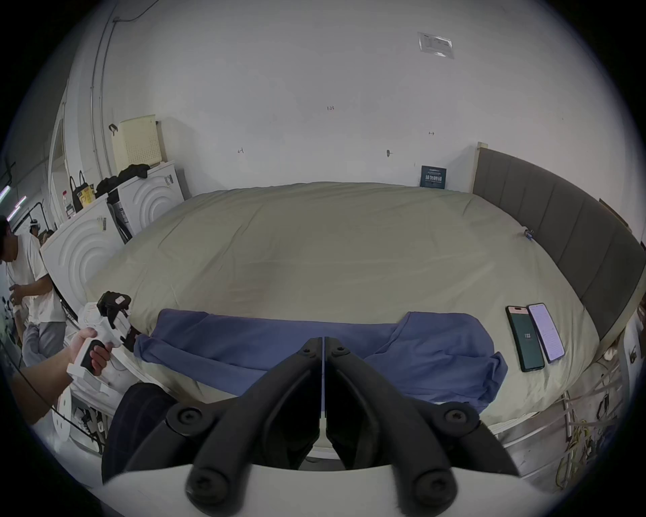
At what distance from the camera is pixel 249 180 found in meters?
1.24

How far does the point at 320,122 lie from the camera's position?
3.131 ft

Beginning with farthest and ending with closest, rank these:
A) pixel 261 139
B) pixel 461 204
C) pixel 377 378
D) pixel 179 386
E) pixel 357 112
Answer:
pixel 261 139, pixel 357 112, pixel 461 204, pixel 179 386, pixel 377 378

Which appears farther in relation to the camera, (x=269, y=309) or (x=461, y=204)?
(x=461, y=204)

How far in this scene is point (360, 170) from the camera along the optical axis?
43.11 inches

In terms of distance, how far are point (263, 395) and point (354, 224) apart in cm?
59.3

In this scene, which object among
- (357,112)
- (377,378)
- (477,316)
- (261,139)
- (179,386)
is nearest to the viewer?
(377,378)

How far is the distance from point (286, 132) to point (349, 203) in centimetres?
70.7

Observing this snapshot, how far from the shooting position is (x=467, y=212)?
64.4 centimetres

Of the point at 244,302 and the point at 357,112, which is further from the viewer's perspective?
the point at 357,112

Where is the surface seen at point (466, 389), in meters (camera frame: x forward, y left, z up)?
(0.181, -0.210, -0.191)

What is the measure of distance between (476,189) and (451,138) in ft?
1.15

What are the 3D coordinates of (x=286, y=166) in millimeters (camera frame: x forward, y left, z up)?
(1147, 241, 606)

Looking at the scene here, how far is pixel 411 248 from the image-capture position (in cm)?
48.5

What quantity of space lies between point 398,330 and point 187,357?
0.38 meters

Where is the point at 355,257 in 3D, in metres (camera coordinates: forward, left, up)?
(0.472, -0.081, 0.002)

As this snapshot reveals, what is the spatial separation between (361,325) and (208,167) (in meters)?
1.55

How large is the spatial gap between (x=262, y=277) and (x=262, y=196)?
0.65 metres

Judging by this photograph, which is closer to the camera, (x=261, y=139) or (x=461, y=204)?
(x=461, y=204)

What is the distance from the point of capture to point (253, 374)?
0.799 feet

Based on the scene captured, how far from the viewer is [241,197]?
979 mm

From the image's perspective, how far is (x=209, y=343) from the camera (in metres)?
0.29

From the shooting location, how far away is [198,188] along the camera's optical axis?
1.33 m
